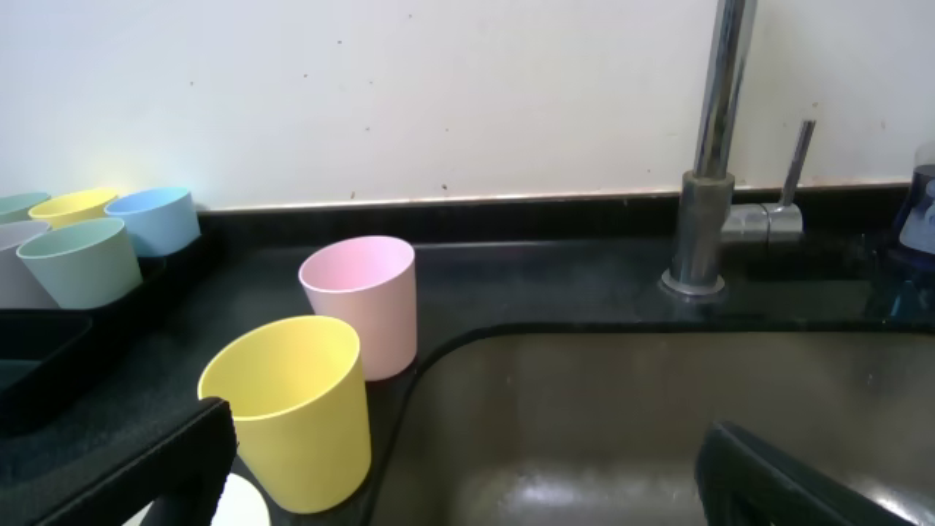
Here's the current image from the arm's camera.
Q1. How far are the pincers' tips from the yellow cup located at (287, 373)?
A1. The yellow cup located at (287, 373) is 20.1 centimeters away.

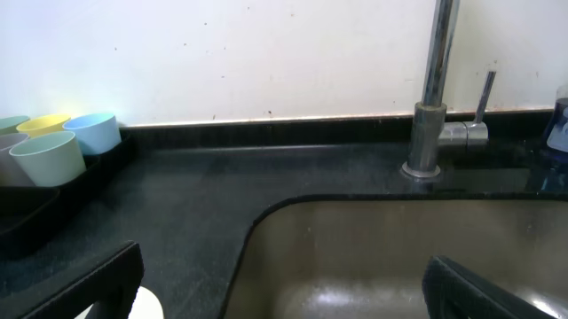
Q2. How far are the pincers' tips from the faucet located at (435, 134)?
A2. The faucet located at (435, 134) is 34.2 centimeters away.

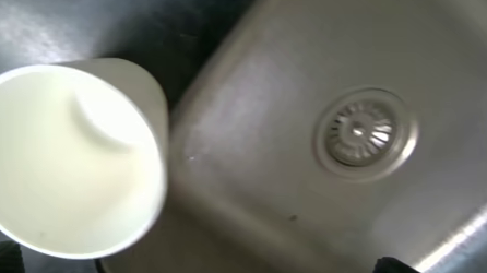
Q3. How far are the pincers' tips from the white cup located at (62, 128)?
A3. The white cup located at (62, 128) is 11.8 centimeters away.

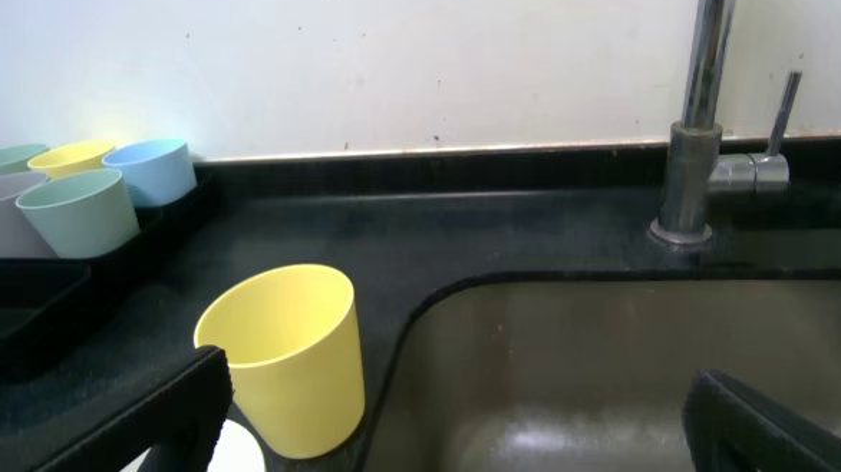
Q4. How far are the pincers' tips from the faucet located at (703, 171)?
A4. The faucet located at (703, 171) is 34.1 centimeters away.

